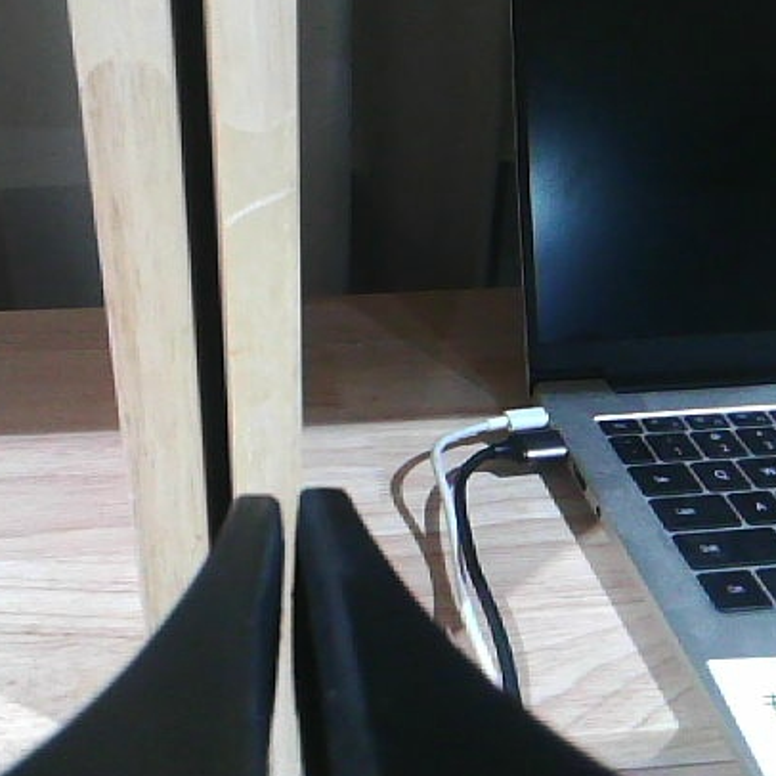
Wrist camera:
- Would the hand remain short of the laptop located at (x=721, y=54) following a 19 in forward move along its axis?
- No
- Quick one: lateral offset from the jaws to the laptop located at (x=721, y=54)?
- Right: 194 mm
